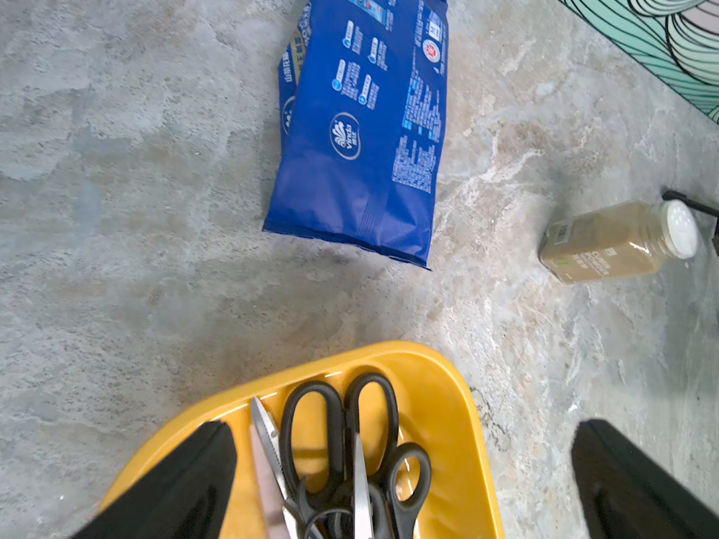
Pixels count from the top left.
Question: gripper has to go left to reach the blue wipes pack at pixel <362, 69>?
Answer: Yep

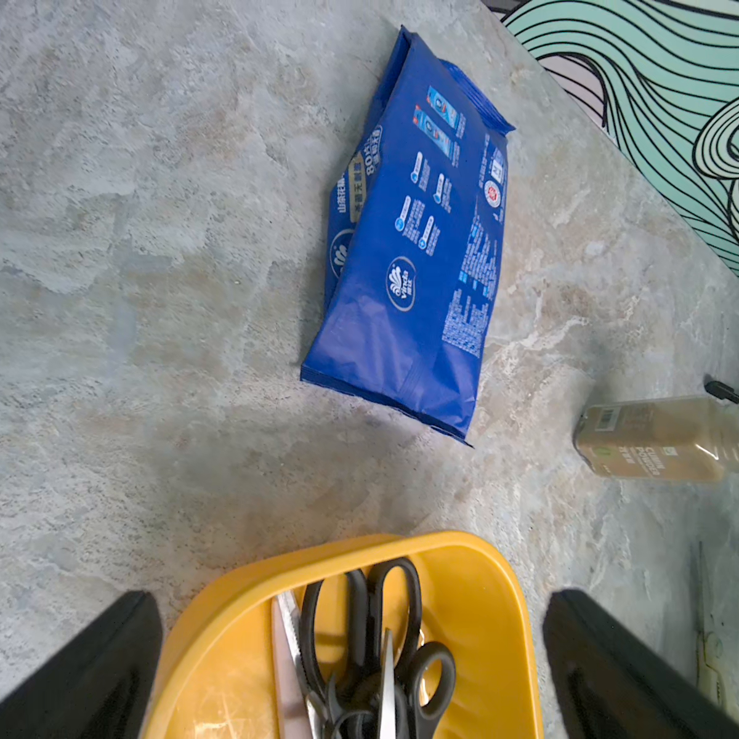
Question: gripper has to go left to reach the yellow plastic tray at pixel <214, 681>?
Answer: Yep

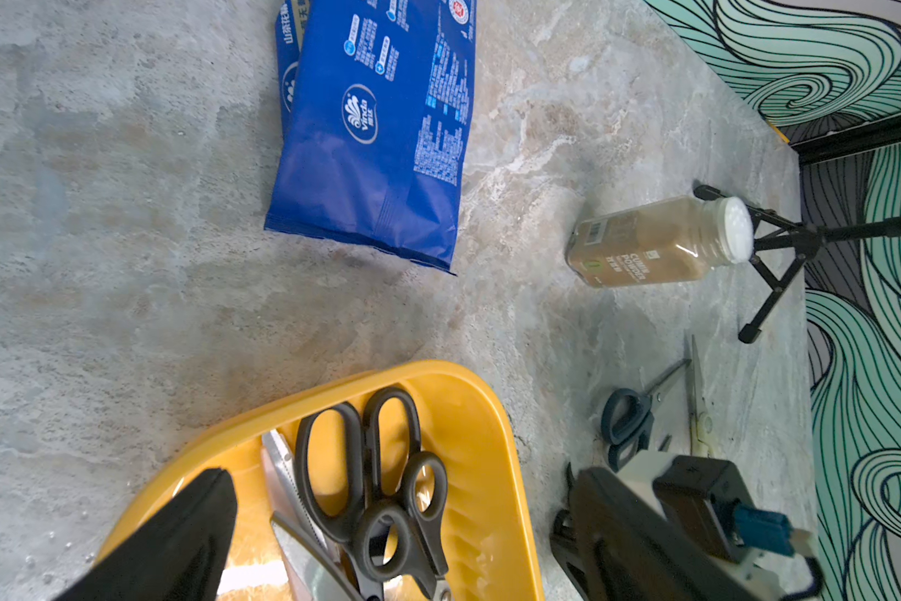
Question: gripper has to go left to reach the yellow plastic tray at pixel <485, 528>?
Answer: Nope

